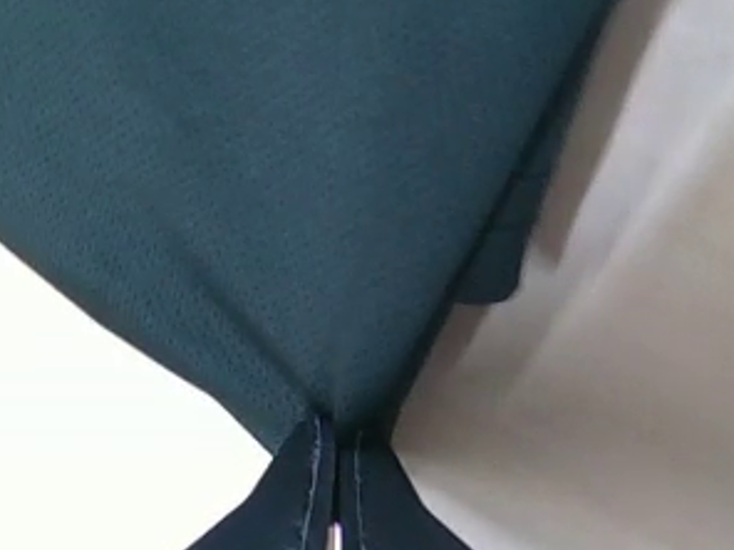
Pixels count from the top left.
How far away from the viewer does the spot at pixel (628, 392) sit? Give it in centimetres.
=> 13.1 cm
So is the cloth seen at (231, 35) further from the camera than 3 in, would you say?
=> yes
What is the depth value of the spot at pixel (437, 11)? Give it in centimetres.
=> 13.0 cm
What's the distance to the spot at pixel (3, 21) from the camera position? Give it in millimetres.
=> 173 mm
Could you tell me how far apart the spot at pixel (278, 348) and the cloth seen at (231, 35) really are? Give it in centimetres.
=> 4.9 cm
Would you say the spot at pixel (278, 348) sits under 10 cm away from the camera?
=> no
